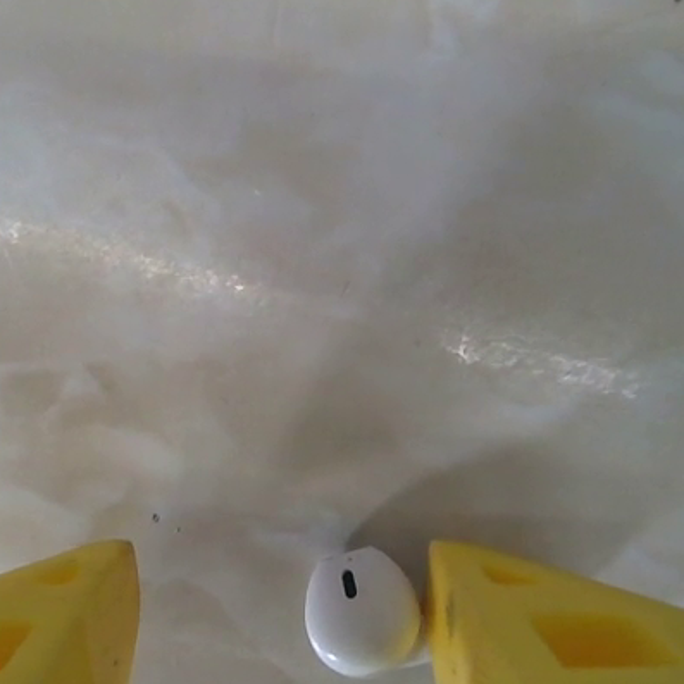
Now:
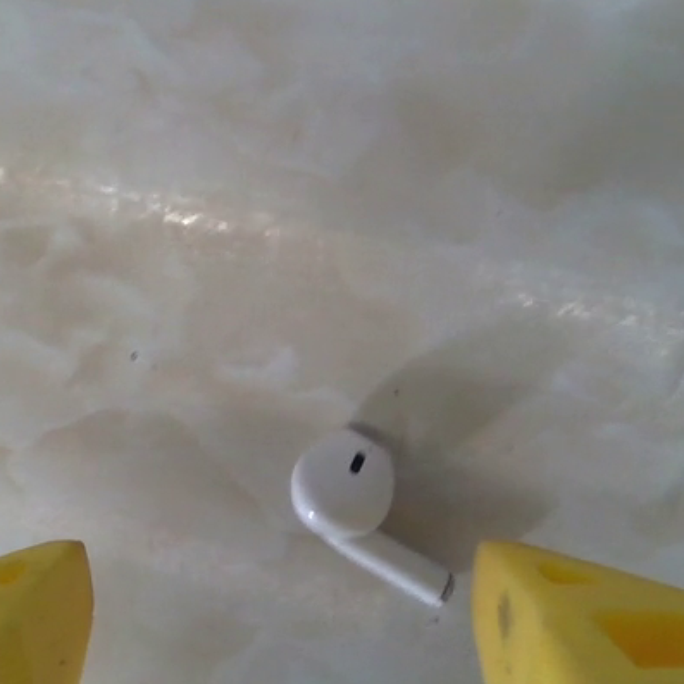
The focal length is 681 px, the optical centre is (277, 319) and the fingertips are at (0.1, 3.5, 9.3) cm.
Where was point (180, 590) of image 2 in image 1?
out of view
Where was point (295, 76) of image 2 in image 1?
[349, 218]
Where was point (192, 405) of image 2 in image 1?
[221, 573]
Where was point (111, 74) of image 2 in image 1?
[141, 208]
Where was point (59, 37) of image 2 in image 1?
[81, 163]
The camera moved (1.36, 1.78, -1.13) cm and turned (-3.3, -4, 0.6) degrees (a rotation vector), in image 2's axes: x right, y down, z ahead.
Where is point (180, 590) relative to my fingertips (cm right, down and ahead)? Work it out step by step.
In image 1: out of view, so can't triangulate
Estimated depth ≈ 12.1 cm
Right of the camera = (x - centre x) · depth / focal length = (180 - 277) · 12.1 / 681 = -1.7 cm
Down from the camera = (y - centre y) · depth / focal length = (590 - 319) · 12.1 / 681 = 4.8 cm
Offset = (right, down, depth) - fingertips = (-1.7, 4.8, 12.1) - (0.1, 3.5, 9.3) = (-1.8, 1.3, 2.8) cm
If I closed now, would that point be between the fingertips? no
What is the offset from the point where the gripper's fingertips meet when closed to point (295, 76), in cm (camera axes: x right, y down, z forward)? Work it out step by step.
In image 1: (349, 218)
Lens distortion: small
With the camera's turn undone = (349, 218) rotated by (3.3, 4, -0.6) degrees = (397, 175)
Parallax in x = 397 - 295 = 102 px
Pixels from centre = 397 - 277 = 120 px
Depth = (focal length · move right - pixels from centre · move ahead) / parallax = (681 · 1.36 - 120 · (-1.13)) / 102 = (926.16 - (-135.6)) / 102 = 1061.76 / 102 = 10.4 cm
Right of the camera = (x - centre x) · depth / focal length = (295 - 277) · 10.4 / 681 = 0.3 cm
Down from the camera = (y - centre y) · depth / focal length = (76 - 319) · 10.4 / 681 = -3.7 cm
Offset = (right, down, depth) - fingertips = (0.3, -3.7, 10.4) - (0.1, 3.5, 9.3) = (0.2, -7.2, 1.1) cm
If I closed now, would that point be between the fingertips? no
